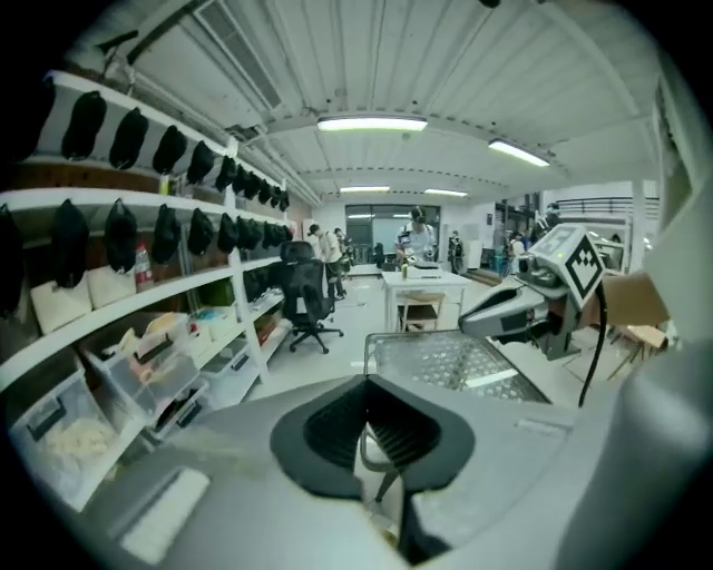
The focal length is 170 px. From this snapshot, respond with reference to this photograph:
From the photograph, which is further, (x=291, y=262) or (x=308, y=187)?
(x=308, y=187)

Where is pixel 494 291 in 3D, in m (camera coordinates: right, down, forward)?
(0.198, 0.001, 0.212)

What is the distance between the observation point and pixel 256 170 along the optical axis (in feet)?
3.820

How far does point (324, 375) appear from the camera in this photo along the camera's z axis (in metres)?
1.394

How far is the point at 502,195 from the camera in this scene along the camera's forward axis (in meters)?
3.370

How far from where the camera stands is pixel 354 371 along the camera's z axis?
1447mm

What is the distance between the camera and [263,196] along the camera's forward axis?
4.328 feet

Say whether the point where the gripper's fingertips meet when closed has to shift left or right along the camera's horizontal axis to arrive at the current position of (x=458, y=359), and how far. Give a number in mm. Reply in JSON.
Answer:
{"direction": "right", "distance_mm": 415}

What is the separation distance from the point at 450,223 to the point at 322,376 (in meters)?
5.297

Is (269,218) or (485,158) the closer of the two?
(269,218)

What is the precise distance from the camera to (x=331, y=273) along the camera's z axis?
320.6cm

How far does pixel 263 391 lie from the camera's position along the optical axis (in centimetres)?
117.4

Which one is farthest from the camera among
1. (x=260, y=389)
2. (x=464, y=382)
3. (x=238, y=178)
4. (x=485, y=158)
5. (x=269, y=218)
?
(x=485, y=158)

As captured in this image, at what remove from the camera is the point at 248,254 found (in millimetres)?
1908

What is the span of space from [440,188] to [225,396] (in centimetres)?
540.8

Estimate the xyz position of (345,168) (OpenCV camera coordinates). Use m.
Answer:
(-0.319, -2.670, 3.208)

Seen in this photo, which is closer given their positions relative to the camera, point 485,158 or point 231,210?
point 231,210

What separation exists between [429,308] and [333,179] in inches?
134.98

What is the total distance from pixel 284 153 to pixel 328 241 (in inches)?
71.00

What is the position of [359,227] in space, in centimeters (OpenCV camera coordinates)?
(-3.6, -186.6, 482.1)

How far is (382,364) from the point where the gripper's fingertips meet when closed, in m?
0.608

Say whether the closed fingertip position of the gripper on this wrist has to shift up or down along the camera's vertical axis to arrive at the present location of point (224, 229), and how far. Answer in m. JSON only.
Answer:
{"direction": "up", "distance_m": 0.432}

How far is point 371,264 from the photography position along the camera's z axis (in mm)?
5171

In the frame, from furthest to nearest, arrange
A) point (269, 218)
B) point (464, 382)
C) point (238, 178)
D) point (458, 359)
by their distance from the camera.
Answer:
point (269, 218) → point (238, 178) → point (458, 359) → point (464, 382)

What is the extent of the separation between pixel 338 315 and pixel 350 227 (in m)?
3.170

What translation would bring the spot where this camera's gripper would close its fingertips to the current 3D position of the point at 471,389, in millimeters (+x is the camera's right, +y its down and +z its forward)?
(383, 295, 368)

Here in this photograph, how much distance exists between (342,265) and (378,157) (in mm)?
2264
